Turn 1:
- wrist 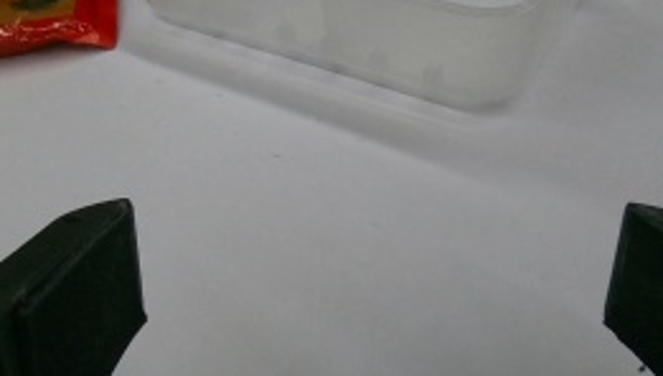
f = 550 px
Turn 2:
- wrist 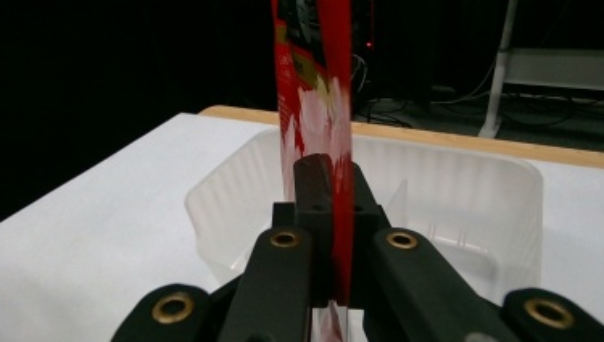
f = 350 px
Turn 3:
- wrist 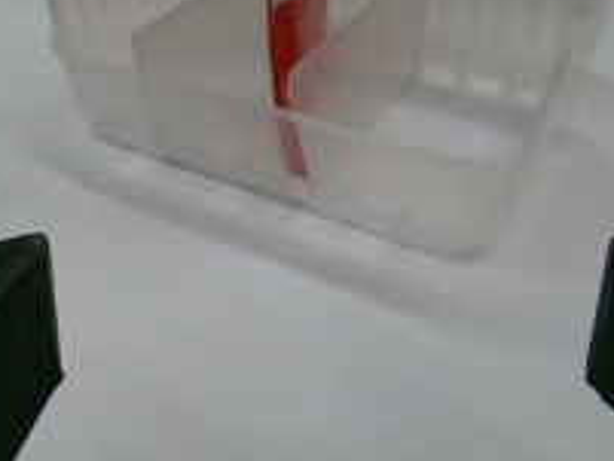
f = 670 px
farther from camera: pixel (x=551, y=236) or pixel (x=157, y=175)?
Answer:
Pixel (x=157, y=175).
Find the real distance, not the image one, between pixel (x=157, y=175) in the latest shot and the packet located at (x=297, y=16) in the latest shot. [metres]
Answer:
~0.098 meters.
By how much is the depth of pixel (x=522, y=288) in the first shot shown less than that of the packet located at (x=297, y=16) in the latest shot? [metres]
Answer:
0.090 meters.
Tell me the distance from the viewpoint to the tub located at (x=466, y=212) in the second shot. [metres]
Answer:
~0.291 meters.
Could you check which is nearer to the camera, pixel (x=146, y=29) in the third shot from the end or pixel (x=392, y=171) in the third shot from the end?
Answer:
Pixel (x=392, y=171) in the third shot from the end.
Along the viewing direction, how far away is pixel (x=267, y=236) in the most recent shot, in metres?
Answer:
~0.269 meters.
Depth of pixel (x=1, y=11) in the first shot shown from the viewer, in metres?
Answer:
~0.302 meters.
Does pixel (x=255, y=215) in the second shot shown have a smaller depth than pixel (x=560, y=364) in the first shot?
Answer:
Nope.
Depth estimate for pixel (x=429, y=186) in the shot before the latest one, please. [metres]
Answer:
~0.297 meters.
